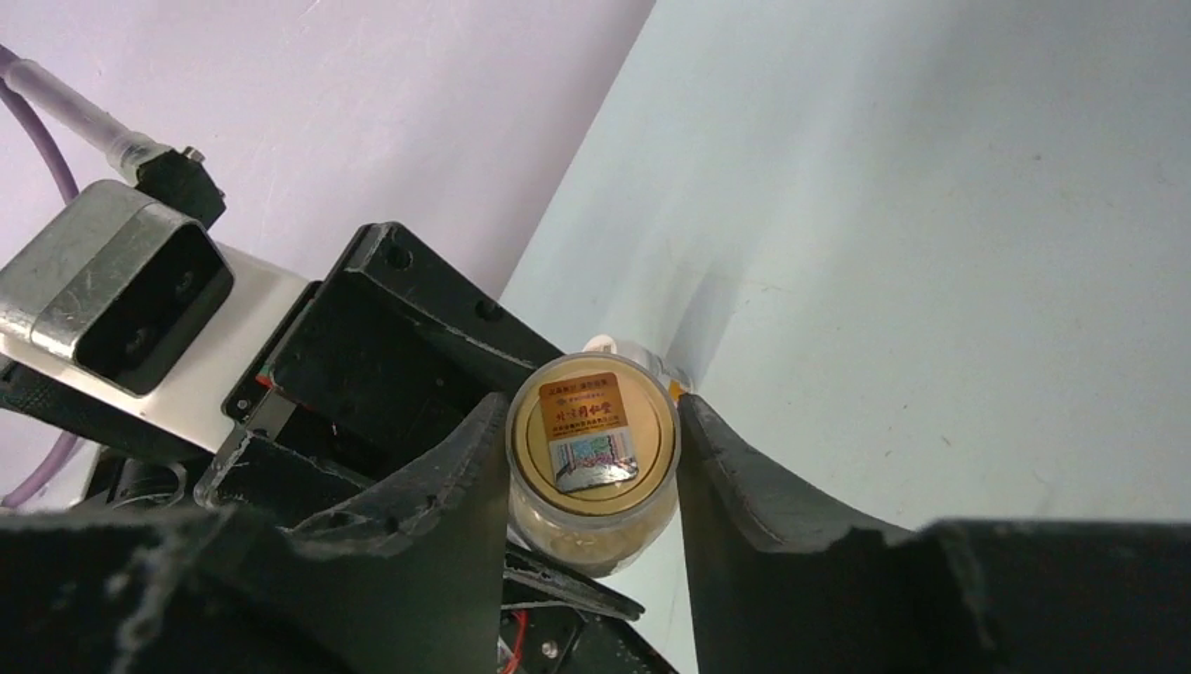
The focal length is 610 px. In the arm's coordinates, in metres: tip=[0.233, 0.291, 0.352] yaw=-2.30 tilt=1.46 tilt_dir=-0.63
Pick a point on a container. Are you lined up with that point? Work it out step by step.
Container: at (593, 417)
Going straight down, the gripper lands at: (958, 581)
Gap right in the picture ≈ 0.011 m, ignoring height (the point only appears left of the landing spot because of the viewpoint)
Gap up in the picture ≈ -0.011 m, ignoring height (the point only appears above the landing spot because of the viewpoint)
Picture right, in the arm's axes = (cos(yaw), sin(yaw)) = (cos(-2.30), sin(-2.30)) = (-0.666, -0.746)
Picture up, in the arm's axes = (-sin(yaw), cos(yaw)) = (0.746, -0.666)
Move = gap right × picture right + gap up × picture up = 0.011 × (-0.666, -0.746) + (-0.011) × (0.746, -0.666) = (-0.016, -0.001) m
Target = tip + move = (0.233, 0.291) + (-0.016, -0.001) = (0.217, 0.290) m
Length of the move = √((-0.016)² + (-0.001)²) = 0.016 m
Lined up (within 0.02 m)? 0.016 < 0.02, so yes
